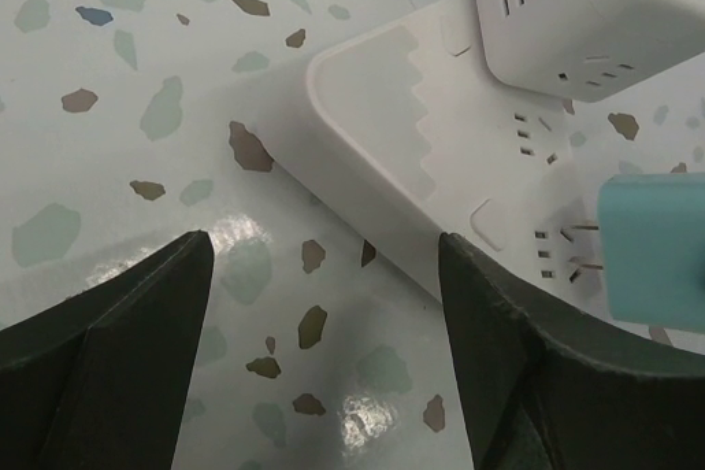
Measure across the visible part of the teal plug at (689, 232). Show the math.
Real size ~ 4.2 cm
Edge pixels: (689, 173), (689, 332)
Apparent size = 332 - 173 = 159 px
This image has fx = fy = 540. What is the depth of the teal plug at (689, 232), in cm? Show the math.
Depth = focal length * real size / apparent size = 540 * 4.2 / 159 = 14.3 cm
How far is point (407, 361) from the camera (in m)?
0.18
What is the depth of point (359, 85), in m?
0.15
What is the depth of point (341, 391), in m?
0.17
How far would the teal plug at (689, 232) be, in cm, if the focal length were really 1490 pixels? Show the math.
Depth = focal length * real size / apparent size = 1490 * 4.2 / 159 = 39.4 cm
